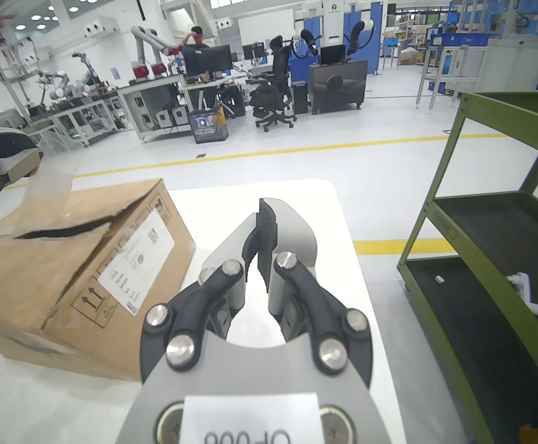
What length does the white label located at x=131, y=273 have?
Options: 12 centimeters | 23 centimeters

12 centimeters

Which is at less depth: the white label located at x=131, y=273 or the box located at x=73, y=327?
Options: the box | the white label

the box

